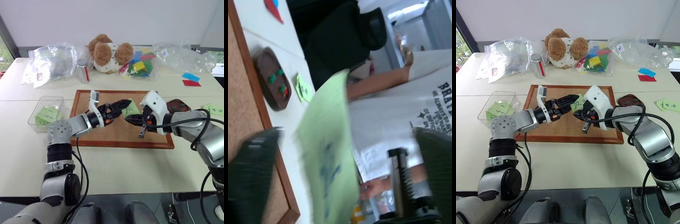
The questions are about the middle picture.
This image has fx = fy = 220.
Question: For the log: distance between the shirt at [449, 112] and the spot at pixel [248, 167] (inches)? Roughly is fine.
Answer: ~35 in

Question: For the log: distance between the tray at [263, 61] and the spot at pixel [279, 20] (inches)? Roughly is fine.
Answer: ~9 in

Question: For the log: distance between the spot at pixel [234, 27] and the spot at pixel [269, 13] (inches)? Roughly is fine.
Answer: ~8 in

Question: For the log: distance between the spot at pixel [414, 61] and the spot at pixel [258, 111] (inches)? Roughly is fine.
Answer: ~31 in

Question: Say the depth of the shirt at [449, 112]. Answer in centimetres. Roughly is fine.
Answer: ~84 cm

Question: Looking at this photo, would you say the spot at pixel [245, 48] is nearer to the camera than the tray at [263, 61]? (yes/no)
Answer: yes

